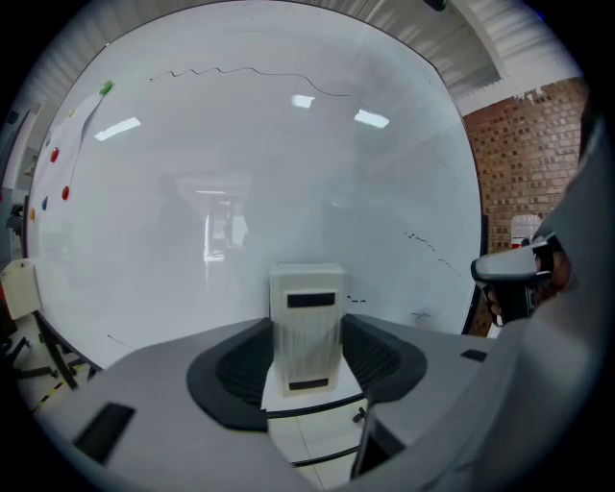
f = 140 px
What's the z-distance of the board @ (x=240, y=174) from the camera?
The board @ (x=240, y=174) appears at a camera distance of 0.111 m.
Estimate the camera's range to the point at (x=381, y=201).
Along the camera's viewing axis, the point at (x=381, y=201) is 0.146 m out.
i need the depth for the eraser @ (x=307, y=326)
The photo places the eraser @ (x=307, y=326) at a depth of 0.090 m.
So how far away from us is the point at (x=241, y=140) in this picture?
From the lens, the point at (x=241, y=140) is about 0.108 m away.
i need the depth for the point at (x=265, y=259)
From the lens, the point at (x=265, y=259) is about 0.120 m away.
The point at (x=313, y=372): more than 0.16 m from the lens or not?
No
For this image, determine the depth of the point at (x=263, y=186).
The depth at the point at (x=263, y=186) is 0.116 m.
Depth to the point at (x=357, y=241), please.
The point at (x=357, y=241) has a depth from the camera of 0.141 m.
